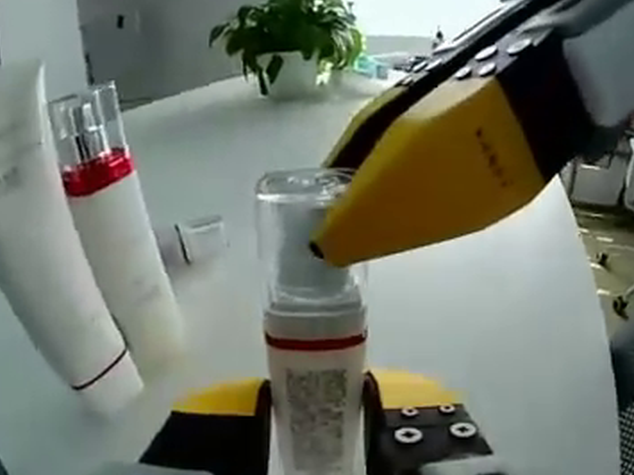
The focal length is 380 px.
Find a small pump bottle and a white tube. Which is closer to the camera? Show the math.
Small pump bottle: pixel (315, 327), depth ≈ 8.7 cm
White tube: pixel (31, 229), depth ≈ 12.6 cm
Compare the depths: 8.7 < 12.6
Answer: small pump bottle
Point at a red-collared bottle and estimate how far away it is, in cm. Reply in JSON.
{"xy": [120, 229], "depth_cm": 17.2}
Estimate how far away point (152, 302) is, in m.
0.20
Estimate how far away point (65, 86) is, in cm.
241.5
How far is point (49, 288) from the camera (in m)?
0.13
